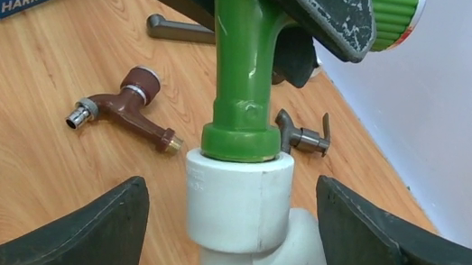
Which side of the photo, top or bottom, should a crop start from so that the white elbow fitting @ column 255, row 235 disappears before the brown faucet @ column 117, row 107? bottom
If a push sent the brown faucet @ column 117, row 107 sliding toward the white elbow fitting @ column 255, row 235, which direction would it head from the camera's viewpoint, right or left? right
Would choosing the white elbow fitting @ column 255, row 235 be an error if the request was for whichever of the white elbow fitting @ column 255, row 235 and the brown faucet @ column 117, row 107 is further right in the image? no
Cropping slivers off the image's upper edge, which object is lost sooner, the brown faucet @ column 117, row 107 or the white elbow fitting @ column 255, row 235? the brown faucet
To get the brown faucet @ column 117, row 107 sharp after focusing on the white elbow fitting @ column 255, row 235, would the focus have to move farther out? yes
